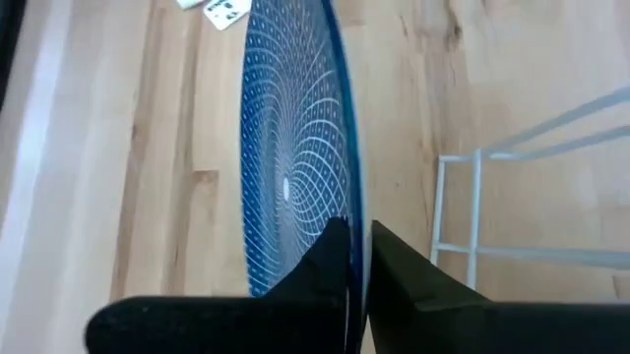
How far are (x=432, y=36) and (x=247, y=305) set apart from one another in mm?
315

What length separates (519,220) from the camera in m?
0.25

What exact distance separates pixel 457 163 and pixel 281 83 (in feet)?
0.57

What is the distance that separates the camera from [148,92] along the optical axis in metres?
0.30

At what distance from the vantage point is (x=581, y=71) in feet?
0.89

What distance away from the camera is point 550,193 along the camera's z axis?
0.25 m

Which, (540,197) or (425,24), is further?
(425,24)

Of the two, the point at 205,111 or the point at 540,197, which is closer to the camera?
the point at 540,197

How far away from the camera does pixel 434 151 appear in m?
0.27

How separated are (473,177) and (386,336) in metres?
0.22

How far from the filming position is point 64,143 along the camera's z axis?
29.6cm

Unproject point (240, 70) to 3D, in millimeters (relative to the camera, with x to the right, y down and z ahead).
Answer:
(-73, -103, 299)

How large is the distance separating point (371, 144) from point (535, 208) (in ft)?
0.46

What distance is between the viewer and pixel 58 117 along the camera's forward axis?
30.2 centimetres

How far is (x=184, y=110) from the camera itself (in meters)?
0.29

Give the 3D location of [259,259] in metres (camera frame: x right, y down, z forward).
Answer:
(-0.037, 0.049, 0.200)

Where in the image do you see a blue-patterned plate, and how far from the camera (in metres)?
(294, 168), 0.153 metres
